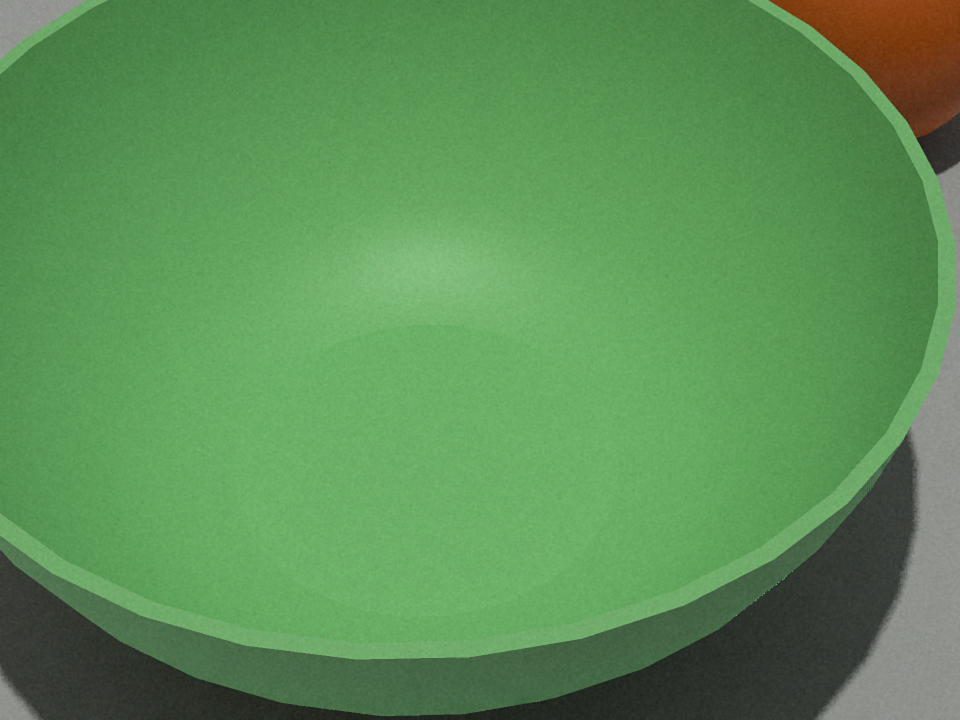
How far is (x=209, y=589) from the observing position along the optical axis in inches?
14.87

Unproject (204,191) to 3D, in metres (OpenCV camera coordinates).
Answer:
(-0.059, -0.036, 0.428)

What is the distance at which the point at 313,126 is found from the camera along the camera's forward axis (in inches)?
17.18

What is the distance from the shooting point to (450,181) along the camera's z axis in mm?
441

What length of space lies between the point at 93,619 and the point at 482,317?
14.3 centimetres

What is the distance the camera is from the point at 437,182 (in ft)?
1.447

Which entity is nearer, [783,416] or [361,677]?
[361,677]

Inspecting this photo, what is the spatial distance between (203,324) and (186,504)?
0.046 metres

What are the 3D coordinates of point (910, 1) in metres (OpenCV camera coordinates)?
(0.094, -0.078, 0.435)

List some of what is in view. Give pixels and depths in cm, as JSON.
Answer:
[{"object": "bowl", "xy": [447, 331], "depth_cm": 43.2}]

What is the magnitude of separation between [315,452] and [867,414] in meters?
0.115

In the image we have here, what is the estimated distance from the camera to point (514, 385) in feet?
1.379

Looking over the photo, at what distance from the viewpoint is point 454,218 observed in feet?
1.446

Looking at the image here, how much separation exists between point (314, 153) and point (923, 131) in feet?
0.463

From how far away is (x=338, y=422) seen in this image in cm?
41.4

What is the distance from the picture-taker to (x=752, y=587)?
310 mm

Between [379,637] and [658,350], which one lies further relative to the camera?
[658,350]

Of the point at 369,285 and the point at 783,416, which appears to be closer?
the point at 783,416
